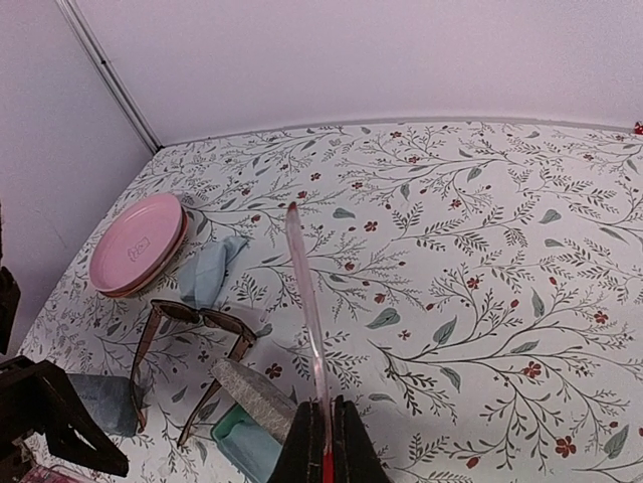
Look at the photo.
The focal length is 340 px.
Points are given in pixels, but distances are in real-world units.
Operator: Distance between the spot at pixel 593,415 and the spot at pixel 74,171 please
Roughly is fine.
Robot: 97 centimetres
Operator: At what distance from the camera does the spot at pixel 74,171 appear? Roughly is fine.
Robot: 65 centimetres
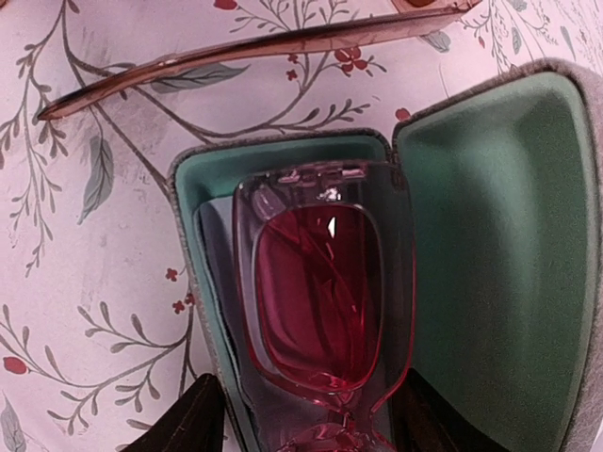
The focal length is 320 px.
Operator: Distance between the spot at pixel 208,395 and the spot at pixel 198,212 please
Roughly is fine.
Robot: 6 centimetres
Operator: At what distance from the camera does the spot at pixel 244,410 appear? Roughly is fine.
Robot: 9 centimetres
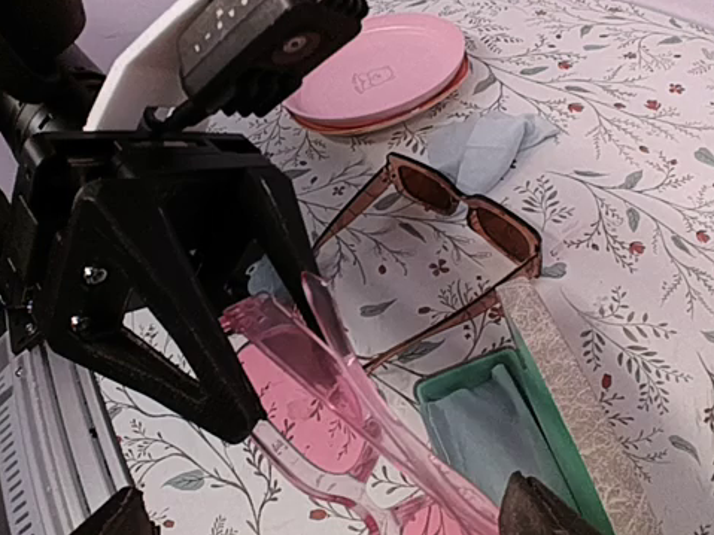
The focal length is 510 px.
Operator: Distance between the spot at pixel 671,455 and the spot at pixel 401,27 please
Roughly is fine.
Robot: 49 centimetres
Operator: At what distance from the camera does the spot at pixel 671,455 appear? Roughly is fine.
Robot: 23 centimetres
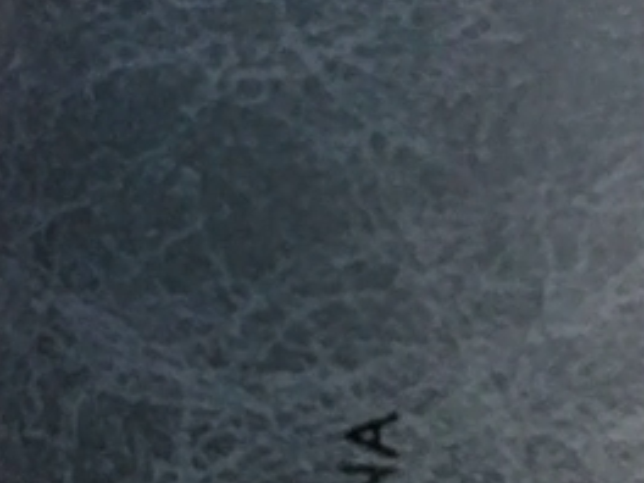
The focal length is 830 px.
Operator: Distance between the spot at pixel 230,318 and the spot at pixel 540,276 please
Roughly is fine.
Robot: 2 centimetres
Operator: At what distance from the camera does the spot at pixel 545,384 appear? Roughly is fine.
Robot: 6 centimetres
